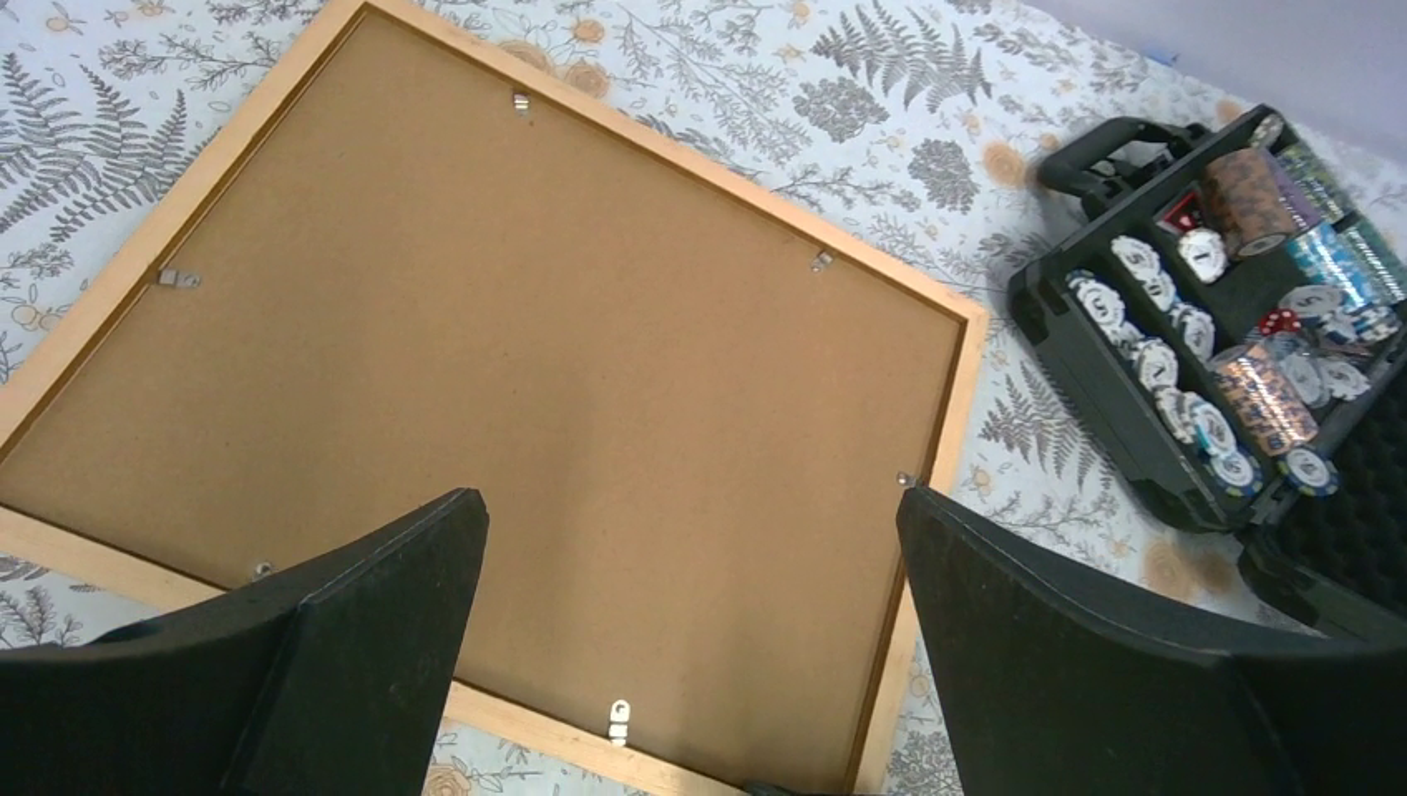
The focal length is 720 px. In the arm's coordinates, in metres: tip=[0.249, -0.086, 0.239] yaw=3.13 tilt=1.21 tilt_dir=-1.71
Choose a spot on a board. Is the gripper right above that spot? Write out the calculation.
Board: pixel (500, 332)
Going straight down, the gripper lands at: (559, 579)
Error right in the picture ≈ -0.039 m
Error up in the picture ≈ 0.128 m
Picture right, in the arm's axes = (cos(yaw), sin(yaw)) = (cos(3.13), sin(3.13)) = (-1.000, 0.012)
Picture up, in the arm's axes = (-sin(yaw), cos(yaw)) = (-0.012, -1.000)
Move = error right × picture right + error up × picture up = -0.039 × (-1.000, 0.012) + 0.128 × (-0.012, -1.000) = (0.037, -0.128) m
New position = tip + move = (0.249, -0.086) + (0.037, -0.128) = (0.286, -0.214) m
Length of the move = √(0.037² + (-0.128)²) = 0.133 m
Lined up (within 0.02 m)? 0.133 ≥ 0.02, so no
